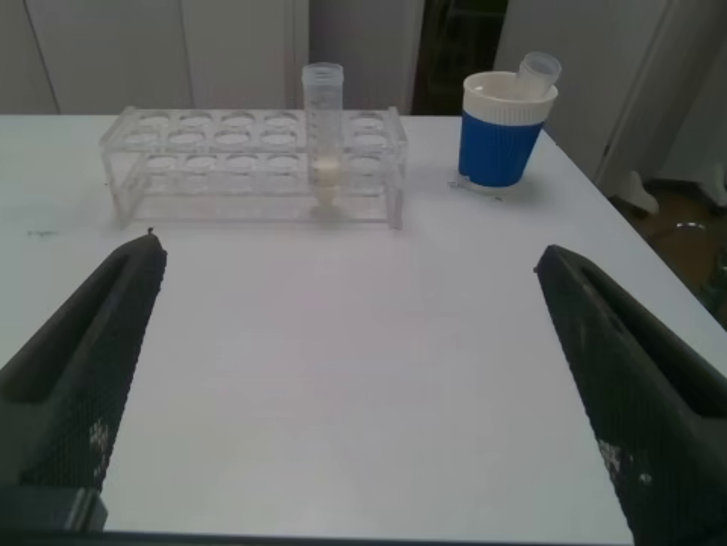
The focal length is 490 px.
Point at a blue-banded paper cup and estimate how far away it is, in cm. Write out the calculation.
Pixel: (500, 120)
Endpoints: (504, 189), (511, 73)
Apparent size = √((511 − 504)² + (189 − 73)²) = 116 px
Actual size ≈ 10.4 cm
Distance = focal length × actual size ÷ apparent size = 490 × 10.4 ÷ 116 = 43.9 cm
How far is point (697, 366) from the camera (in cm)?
8.2
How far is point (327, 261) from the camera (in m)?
0.38
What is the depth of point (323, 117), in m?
0.37
